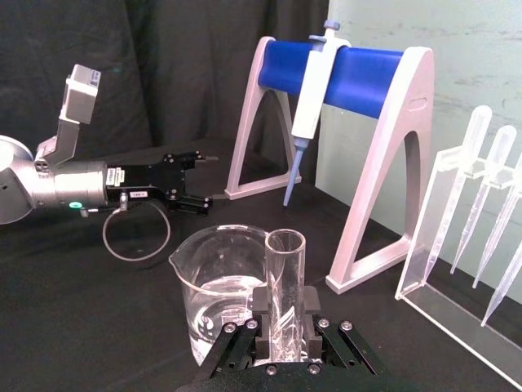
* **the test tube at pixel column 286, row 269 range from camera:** 13.3cm
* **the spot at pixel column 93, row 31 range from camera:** 65.5cm
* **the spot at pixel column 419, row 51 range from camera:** 30.3cm
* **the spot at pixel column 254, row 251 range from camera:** 31.2cm
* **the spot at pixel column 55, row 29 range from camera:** 62.6cm
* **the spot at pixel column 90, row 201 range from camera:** 38.9cm
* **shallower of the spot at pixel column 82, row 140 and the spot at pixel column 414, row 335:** the spot at pixel column 414, row 335
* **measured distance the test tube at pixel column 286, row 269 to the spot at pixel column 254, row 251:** 18.1cm
